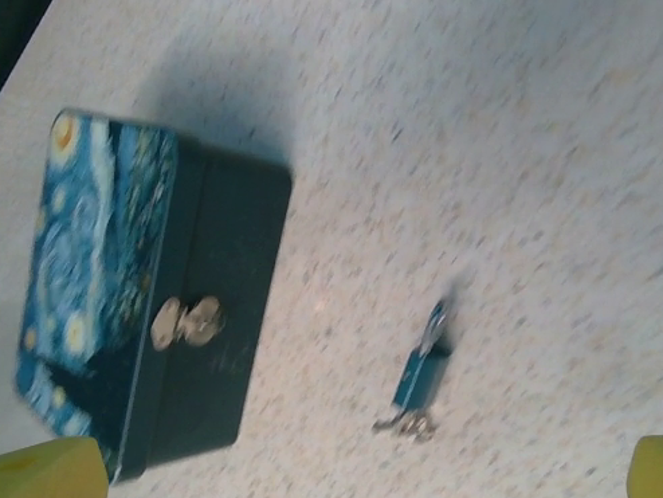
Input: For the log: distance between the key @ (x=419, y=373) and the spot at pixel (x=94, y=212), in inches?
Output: Approximately 7.1 inches
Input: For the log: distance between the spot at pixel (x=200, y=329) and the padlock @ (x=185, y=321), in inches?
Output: Approximately 0.4 inches
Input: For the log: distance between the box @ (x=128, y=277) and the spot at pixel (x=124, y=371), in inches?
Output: Approximately 1.7 inches
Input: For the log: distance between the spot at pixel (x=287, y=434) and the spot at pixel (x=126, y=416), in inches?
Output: Approximately 3.2 inches
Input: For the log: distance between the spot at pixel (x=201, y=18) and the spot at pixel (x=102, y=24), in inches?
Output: Approximately 5.5 inches
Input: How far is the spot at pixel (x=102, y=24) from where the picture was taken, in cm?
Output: Approximately 44.3 centimetres
